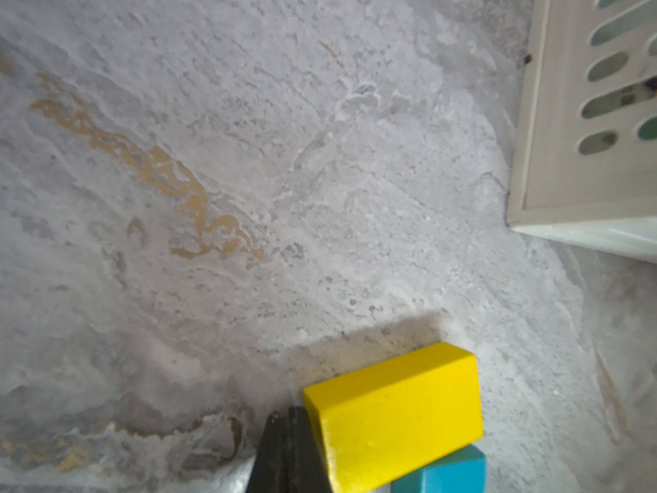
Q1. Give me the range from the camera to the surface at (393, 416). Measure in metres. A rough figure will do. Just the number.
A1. 0.09

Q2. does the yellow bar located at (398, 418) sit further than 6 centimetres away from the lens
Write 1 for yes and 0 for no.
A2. 1

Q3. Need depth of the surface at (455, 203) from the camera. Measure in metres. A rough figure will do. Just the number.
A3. 0.12

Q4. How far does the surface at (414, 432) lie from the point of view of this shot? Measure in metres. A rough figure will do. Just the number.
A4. 0.10

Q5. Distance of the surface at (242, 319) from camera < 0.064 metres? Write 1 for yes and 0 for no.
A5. 0

